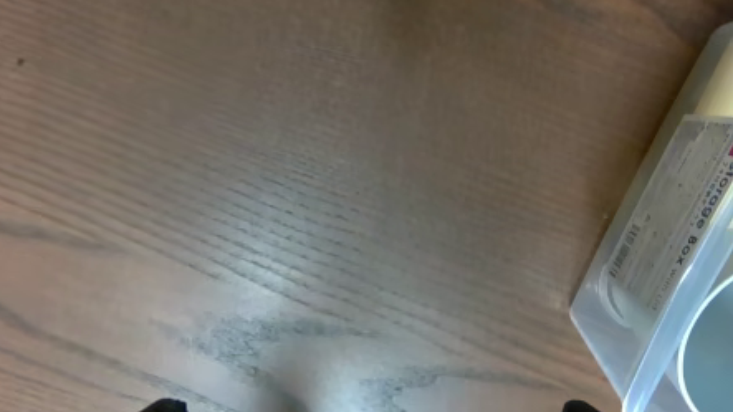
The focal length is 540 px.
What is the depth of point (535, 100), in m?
0.258
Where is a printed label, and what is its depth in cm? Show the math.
Position in the image: (713, 141)
Edges: (630, 292), (725, 118)
Span in pixels = sqrt((725 - 630)^2 + (292 - 118)^2) = 198 px
Actual span: about 7.7 cm
Distance = focal length * actual span / span in pixels = 540 * 7.7 / 198 = 21.0 cm
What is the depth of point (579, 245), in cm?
27.8
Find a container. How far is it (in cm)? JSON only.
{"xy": [621, 328], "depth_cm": 22.3}
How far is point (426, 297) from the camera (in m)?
0.287
